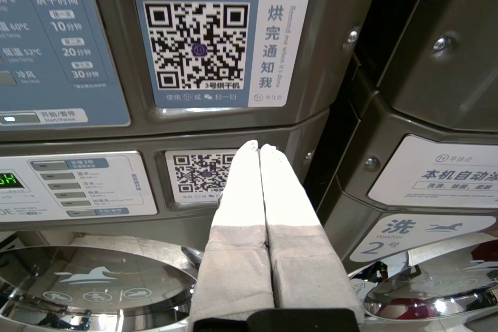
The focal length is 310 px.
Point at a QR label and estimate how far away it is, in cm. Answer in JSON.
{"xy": [197, 30], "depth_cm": 19.8}
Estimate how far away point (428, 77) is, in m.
0.25
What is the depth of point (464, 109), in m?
0.26
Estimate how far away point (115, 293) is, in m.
0.60
